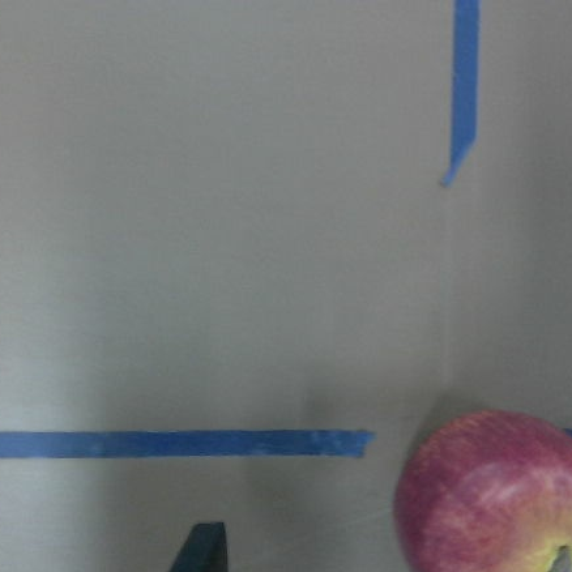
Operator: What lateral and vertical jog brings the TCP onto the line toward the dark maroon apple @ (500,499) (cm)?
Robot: right 2.9, up 0.2
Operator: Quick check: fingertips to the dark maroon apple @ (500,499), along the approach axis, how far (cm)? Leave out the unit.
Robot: 1.8
